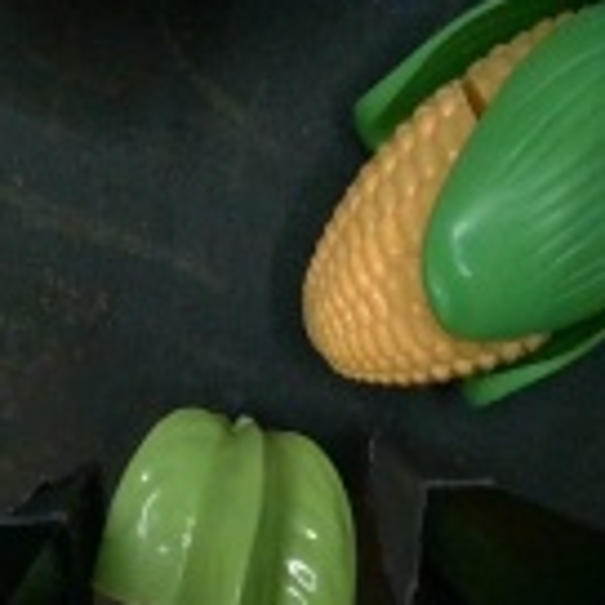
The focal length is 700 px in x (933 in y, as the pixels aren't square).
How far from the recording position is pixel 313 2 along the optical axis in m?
0.154

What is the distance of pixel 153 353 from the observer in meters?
0.159

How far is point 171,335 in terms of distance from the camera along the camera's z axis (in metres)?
0.159

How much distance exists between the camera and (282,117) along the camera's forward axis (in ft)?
0.509

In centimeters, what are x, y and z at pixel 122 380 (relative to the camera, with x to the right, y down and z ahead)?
(-4.2, 1.4, 16.0)

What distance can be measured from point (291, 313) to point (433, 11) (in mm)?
55

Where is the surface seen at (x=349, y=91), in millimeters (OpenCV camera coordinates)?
(9, -33, 155)

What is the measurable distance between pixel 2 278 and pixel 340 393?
8.1 centimetres

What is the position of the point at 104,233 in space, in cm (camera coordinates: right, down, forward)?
(-4.5, -1.2, 15.7)

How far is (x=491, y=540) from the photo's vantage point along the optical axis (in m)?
0.101

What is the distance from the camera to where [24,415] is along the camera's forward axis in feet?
0.525

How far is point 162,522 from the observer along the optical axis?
0.410 feet

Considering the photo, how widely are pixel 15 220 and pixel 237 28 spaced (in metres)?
0.060

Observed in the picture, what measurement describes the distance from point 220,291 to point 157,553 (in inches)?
1.99

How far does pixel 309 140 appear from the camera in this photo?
6.13 inches

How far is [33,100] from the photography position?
0.155 metres

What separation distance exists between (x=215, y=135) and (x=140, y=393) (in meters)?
0.047
